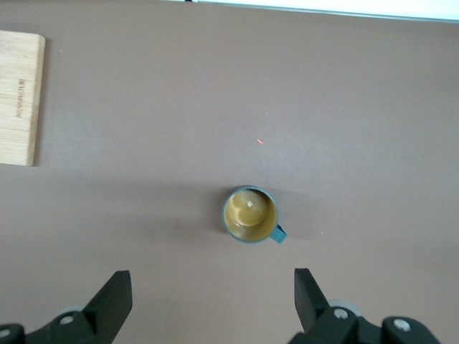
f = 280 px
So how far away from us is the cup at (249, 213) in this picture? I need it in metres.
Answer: It's 0.492 m away.
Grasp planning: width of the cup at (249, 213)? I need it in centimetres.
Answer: Roughly 9.3 cm.
